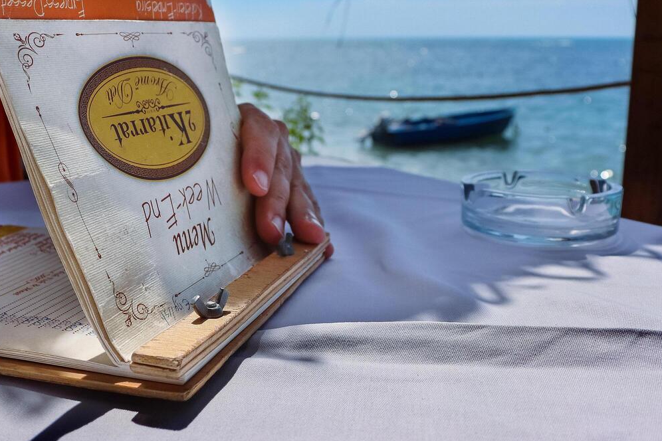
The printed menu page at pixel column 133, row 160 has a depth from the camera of 431 millimetres.
